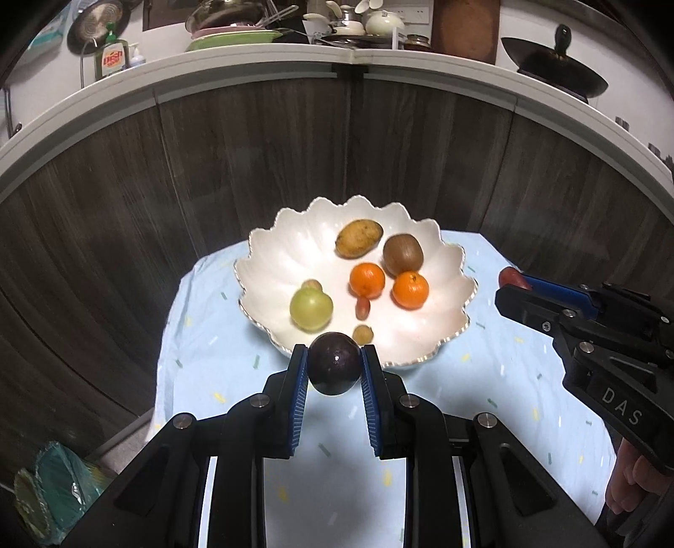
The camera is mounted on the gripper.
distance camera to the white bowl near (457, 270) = 30.6 centimetres
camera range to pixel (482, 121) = 35.0 centimetres
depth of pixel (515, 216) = 40.7 centimetres
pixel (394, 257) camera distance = 33.5 centimetres
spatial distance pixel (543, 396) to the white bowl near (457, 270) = 21.0 centimetres
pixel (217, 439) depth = 6.3 centimetres
